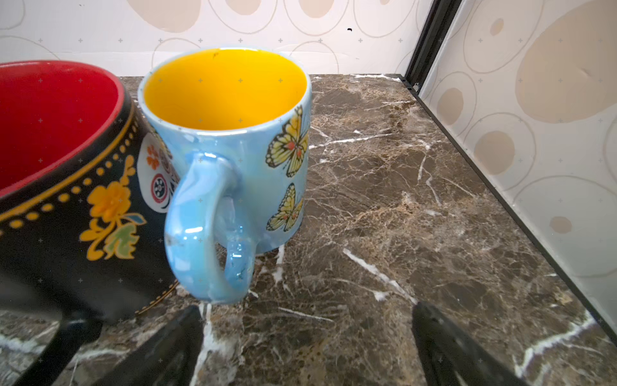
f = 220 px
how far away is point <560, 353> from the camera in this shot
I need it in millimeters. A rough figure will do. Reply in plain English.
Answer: 149 millimeters, roughly.
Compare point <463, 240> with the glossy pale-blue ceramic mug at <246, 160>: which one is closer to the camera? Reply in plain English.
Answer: The glossy pale-blue ceramic mug at <246, 160> is nearer.
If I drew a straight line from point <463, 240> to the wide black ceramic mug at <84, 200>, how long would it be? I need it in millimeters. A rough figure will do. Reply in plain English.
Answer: Somewhere around 259 millimeters.
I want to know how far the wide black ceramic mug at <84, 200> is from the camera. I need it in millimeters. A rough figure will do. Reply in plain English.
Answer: It's roughly 84 millimeters from the lens.
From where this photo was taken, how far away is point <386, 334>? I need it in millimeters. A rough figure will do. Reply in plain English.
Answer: Roughly 149 millimeters.
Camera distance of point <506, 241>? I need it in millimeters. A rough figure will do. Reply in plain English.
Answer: The depth is 199 millimeters.
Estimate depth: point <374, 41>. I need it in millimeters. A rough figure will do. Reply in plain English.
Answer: The depth is 386 millimeters.
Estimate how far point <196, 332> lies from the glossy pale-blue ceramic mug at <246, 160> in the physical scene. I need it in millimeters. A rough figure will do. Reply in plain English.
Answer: I get 70 millimeters.
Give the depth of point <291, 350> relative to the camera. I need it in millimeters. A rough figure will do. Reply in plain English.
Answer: I'd say 140 millimeters.
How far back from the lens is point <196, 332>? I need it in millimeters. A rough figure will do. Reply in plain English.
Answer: About 89 millimeters from the camera.
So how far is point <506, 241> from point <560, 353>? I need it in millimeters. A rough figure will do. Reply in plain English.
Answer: Approximately 80 millimeters.
